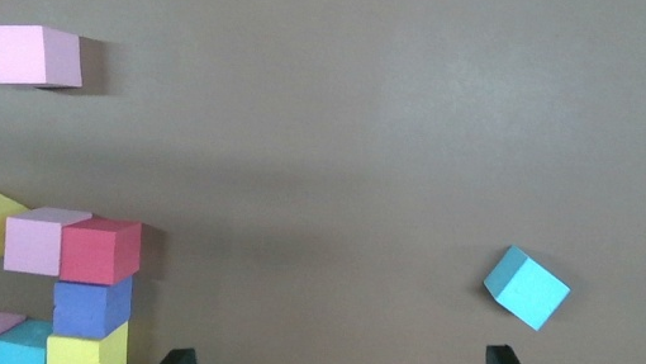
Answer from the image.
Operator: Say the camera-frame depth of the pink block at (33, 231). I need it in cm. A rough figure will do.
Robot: 53 cm.
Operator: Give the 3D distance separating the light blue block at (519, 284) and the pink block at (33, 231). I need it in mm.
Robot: 531 mm.
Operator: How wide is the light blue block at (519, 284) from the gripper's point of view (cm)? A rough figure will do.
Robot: 8 cm.
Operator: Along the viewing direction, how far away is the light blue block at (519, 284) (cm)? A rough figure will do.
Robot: 53 cm.
